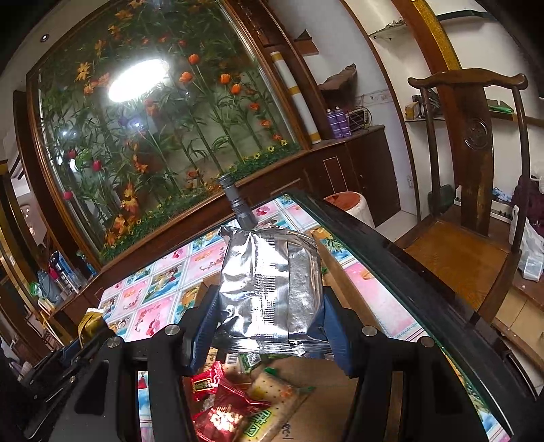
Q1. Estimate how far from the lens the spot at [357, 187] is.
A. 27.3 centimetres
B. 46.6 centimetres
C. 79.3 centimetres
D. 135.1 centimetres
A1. D.

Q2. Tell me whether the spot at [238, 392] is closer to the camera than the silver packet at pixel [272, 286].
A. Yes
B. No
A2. B.

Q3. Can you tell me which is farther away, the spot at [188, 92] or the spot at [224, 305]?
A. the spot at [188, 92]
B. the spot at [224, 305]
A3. A.

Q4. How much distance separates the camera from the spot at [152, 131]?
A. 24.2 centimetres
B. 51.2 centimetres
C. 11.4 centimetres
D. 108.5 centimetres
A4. D.

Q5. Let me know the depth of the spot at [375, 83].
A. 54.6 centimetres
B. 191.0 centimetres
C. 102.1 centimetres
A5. C.

